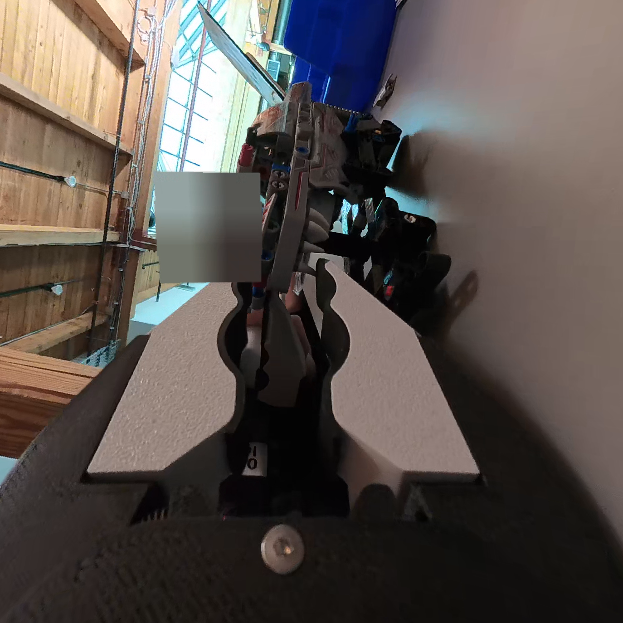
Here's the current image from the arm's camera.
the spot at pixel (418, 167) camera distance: 19.3 centimetres
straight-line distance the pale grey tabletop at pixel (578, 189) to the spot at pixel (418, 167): 11.9 centimetres
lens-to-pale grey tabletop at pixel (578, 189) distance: 8.5 centimetres
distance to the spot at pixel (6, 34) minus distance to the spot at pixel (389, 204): 261.7 centimetres
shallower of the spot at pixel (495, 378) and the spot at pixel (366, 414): the spot at pixel (366, 414)
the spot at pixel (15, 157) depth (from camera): 317.4 centimetres
